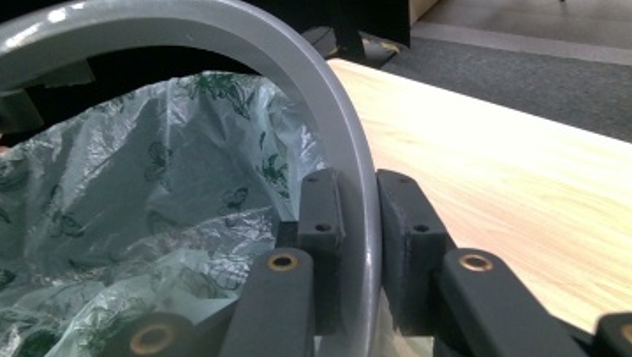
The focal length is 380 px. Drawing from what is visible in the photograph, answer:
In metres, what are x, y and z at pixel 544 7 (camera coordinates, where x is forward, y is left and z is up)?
(1.726, -1.052, 0.785)

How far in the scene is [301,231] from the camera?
77 mm

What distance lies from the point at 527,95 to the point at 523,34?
425 mm

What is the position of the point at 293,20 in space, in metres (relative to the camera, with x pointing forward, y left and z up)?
(1.756, 0.105, 0.730)

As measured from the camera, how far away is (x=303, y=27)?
1823mm

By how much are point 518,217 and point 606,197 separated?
3.38 inches

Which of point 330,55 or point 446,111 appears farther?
point 330,55

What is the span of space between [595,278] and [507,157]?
0.529 feet

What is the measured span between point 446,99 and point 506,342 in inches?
21.05

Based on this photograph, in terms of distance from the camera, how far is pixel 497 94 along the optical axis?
144.5 cm

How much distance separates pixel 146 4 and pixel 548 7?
2.05 m

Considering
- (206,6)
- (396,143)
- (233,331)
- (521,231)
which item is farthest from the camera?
(396,143)

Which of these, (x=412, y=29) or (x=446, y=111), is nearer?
(x=446, y=111)

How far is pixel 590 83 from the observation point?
1343mm

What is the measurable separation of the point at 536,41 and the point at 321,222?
73.48 inches

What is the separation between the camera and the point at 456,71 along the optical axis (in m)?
1.61

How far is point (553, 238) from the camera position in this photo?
0.37 m

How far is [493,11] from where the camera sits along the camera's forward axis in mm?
1826

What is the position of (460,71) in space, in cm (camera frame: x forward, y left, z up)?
(160.1, -61.1, 45.4)

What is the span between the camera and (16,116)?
0.727 ft

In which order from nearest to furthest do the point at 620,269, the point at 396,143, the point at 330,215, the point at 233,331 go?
the point at 233,331
the point at 330,215
the point at 620,269
the point at 396,143

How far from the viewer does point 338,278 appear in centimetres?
7.9

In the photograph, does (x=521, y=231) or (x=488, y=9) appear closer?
(x=521, y=231)
